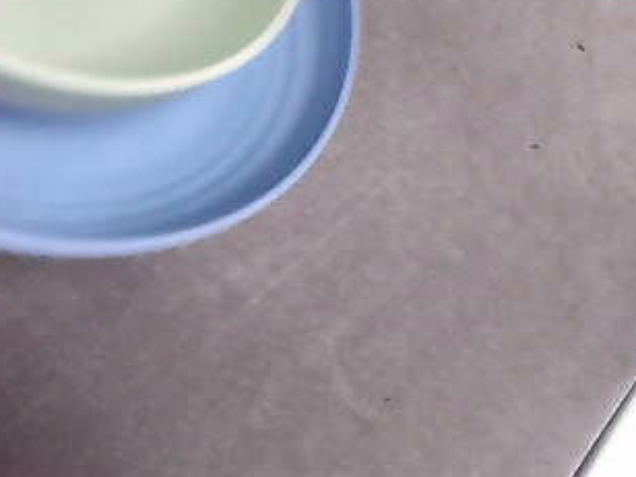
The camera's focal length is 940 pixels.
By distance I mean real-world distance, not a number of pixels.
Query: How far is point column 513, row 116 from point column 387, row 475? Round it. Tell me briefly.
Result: About 0.20 m apart.
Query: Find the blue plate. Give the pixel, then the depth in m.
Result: column 108, row 176, 0.34 m
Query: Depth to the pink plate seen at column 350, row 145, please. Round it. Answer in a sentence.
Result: I can't answer that: there isn't a pink plate in the photo.
